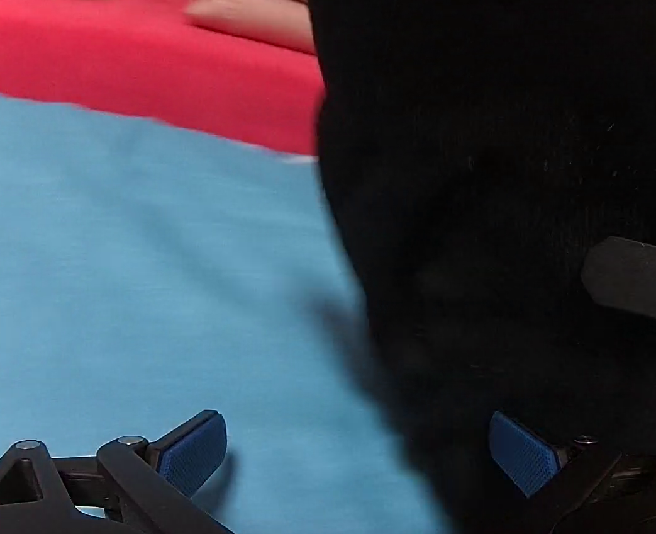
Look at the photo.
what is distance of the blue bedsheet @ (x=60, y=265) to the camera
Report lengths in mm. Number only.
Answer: 219
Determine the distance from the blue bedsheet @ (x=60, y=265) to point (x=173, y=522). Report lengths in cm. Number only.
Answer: 19.5
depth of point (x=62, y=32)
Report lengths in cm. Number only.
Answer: 61.3
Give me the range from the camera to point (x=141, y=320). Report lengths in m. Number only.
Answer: 0.213
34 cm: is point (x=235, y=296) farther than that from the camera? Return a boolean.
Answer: false
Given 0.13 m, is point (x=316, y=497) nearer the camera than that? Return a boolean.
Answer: false
